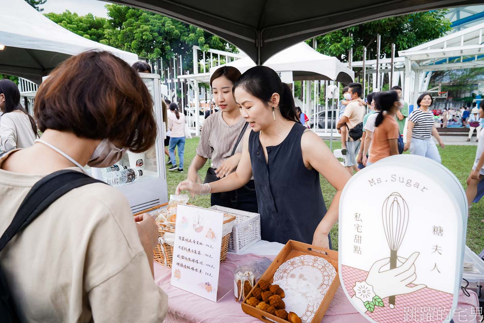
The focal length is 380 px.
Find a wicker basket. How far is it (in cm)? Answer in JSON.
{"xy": [167, 248], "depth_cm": 144.3}
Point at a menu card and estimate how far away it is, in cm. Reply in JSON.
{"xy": [197, 250], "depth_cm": 129.9}
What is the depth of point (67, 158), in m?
0.95
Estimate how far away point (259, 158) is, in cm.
176.1
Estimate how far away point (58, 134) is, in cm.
95.0
